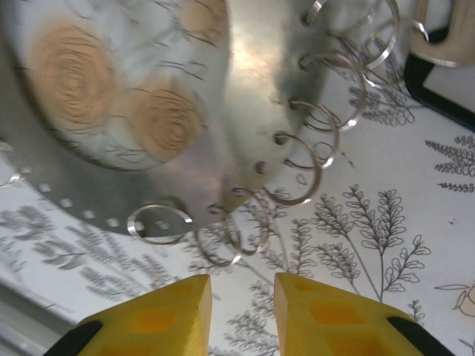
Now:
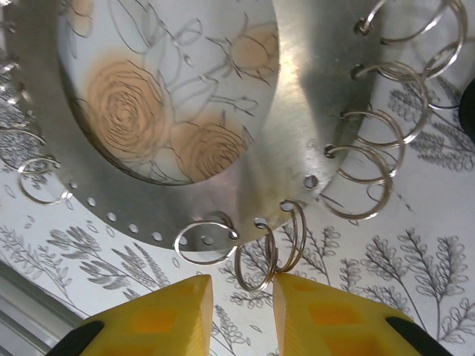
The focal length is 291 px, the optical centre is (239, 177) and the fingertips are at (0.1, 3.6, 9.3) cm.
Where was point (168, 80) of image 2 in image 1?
[117, 46]
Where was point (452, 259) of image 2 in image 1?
[392, 212]
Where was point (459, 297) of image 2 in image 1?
[398, 247]
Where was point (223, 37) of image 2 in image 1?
[171, 1]
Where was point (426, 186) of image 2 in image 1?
[366, 143]
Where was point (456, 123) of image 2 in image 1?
[389, 80]
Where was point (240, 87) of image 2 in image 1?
[189, 51]
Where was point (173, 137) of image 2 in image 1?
[124, 105]
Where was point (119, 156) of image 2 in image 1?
[70, 127]
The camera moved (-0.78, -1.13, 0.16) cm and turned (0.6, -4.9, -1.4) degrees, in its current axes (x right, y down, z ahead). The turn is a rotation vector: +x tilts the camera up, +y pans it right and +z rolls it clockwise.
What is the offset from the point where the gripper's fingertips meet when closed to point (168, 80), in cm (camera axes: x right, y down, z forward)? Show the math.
Match in image 1: (117, 46)
Lens distortion: small
With the camera's turn undone = (117, 46) rotated by (-0.6, 4.9, 1.4) degrees = (149, 51)
Disparity in y = 51 - 80 = -29 px
Pixels from centre = 51 - 177 = -126 px
Depth = (focal length * move down - pixels from centre * move ahead) / disparity = (291 * (-1.13) - (-126) * 0.16) / (-29) = (-328.83 - (-20.16)) / (-29) = -308.67 / (-29) = 10.6 cm
Right of the camera = (x - centre x) * depth / focal length = (168 - 239) * 10.6 / 291 = -2.6 cm
Down from the camera = (y - centre y) * depth / focal length = (80 - 177) * 10.6 / 291 = -3.5 cm
Offset = (right, down, depth) - fingertips = (-2.6, -3.5, 10.6) - (0.1, 3.6, 9.3) = (-2.7, -7.1, 1.3) cm
Between the fingers? no
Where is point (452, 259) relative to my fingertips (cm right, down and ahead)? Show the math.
Match in image 1: (392, 212)
Lens distortion: small
With the camera's turn undone = (392, 212) rotated by (-0.6, 4.9, 1.4) degrees = (425, 221)
Disparity in y = 221 - 259 = -38 px
Pixels from centre = 221 - 177 = 44 px
Depth = (focal length * move down - pixels from centre * move ahead) / disparity = (291 * (-1.13) - 44 * 0.16) / (-38) = (-328.83 - 7.04) / (-38) = -335.87 / (-38) = 8.8 cm
Right of the camera = (x - centre x) * depth / focal length = (452 - 239) * 8.8 / 291 = 6.4 cm
Down from the camera = (y - centre y) * depth / focal length = (259 - 177) * 8.8 / 291 = 2.5 cm
Offset = (right, down, depth) - fingertips = (6.4, 2.5, 8.8) - (0.1, 3.6, 9.3) = (6.3, -1.1, -0.5) cm
Between the fingers? no
